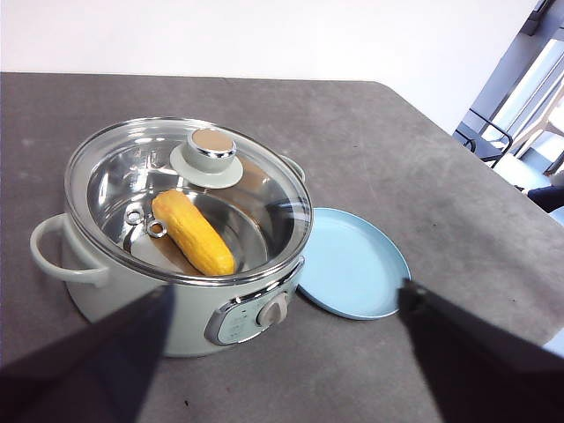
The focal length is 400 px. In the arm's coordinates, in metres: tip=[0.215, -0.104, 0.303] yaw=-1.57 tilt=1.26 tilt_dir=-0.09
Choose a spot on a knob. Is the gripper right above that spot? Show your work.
Knob: at (273, 312)
Spot straight below the gripper: below the picture
Offset right in the picture ~ 0.046 m
Offset up in the picture ~ 0.149 m
Picture right, in the arm's axes = (cos(yaw), sin(yaw)) = (cos(-1.57), sin(-1.57)) = (0.001, -1.000)
Picture up, in the arm's axes = (-sin(yaw), cos(yaw)) = (1.000, 0.001)
Move = offset right * picture right + offset up * picture up = 0.046 * (0.001, -1.000) + 0.149 * (1.000, 0.001) = (0.149, -0.046) m
Target = tip + move = (0.215, -0.104) + (0.149, -0.046) = (0.364, -0.150) m
Distance to move = sqrt(0.149**2 + (-0.046)**2) = 0.156 m
Lined up (within 0.02 m)? 0.156 >= 0.02, so no
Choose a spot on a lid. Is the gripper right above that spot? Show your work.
Lid: at (251, 196)
Spot straight below the gripper: below the picture
Offset right in the picture ~ 0.011 m
Offset up in the picture ~ 0.316 m
Picture right, in the arm's axes = (cos(yaw), sin(yaw)) = (cos(-1.57), sin(-1.57)) = (0.001, -1.000)
Picture up, in the arm's axes = (-sin(yaw), cos(yaw)) = (1.000, 0.001)
Move = offset right * picture right + offset up * picture up = 0.011 * (0.001, -1.000) + 0.316 * (1.000, 0.001) = (0.316, -0.011) m
Target = tip + move = (0.215, -0.104) + (0.316, -0.011) = (0.531, -0.115) m
Distance to move = sqrt(0.316**2 + (-0.011)**2) = 0.316 m
Lined up (within 0.02 m)? 0.316 >= 0.02, so no
